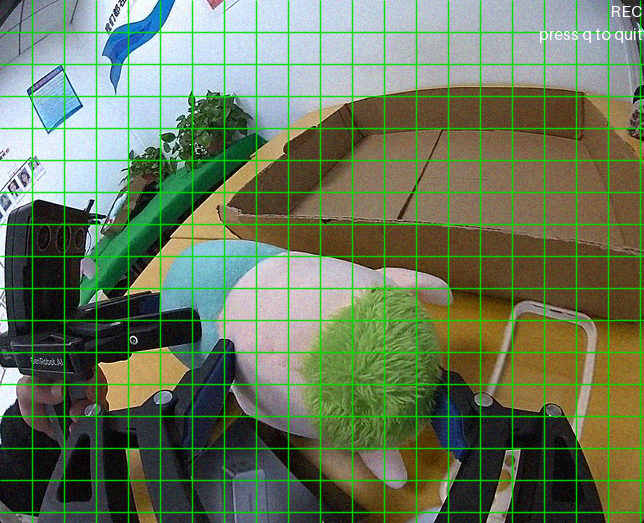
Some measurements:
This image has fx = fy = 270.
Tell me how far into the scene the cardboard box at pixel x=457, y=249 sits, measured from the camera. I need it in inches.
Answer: 5.9 inches
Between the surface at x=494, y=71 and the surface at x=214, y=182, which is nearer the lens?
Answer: The surface at x=494, y=71
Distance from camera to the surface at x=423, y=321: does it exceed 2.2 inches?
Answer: Yes
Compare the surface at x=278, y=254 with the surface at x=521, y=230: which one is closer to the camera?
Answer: The surface at x=278, y=254
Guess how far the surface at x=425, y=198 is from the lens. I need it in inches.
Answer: 11.1 inches
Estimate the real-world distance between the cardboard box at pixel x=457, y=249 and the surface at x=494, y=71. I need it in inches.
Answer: 33.7 inches
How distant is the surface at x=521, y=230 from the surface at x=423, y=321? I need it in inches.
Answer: 7.3 inches
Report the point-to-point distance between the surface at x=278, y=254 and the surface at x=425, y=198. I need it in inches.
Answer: 8.2 inches
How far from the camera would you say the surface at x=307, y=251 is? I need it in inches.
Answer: 9.5 inches
